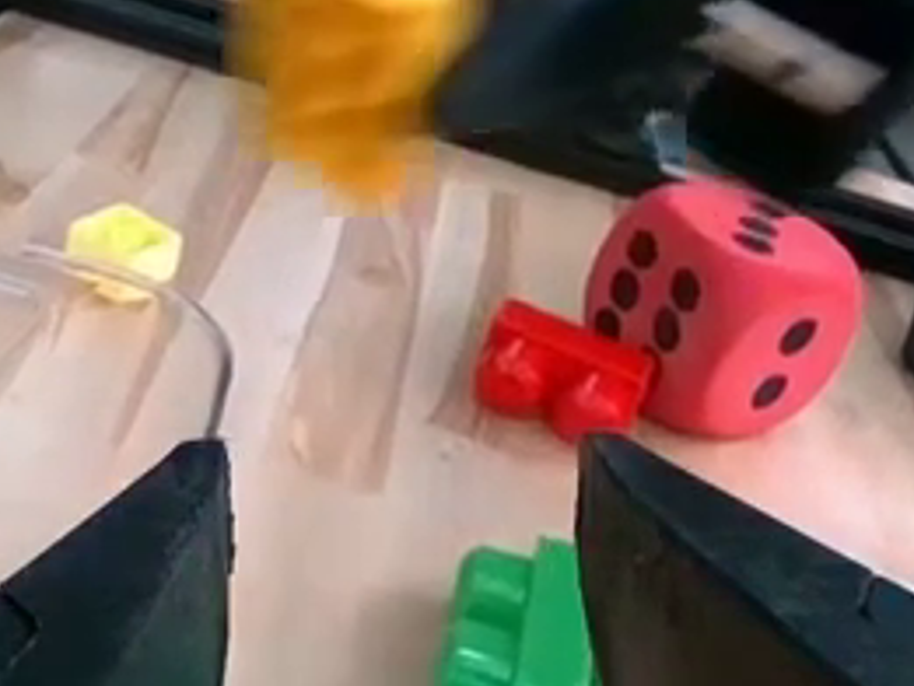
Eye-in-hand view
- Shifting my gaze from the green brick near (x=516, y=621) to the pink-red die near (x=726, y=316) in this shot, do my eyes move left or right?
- Right
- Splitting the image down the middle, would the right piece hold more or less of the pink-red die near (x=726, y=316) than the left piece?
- More
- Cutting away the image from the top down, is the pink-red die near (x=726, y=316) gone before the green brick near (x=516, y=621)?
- Yes
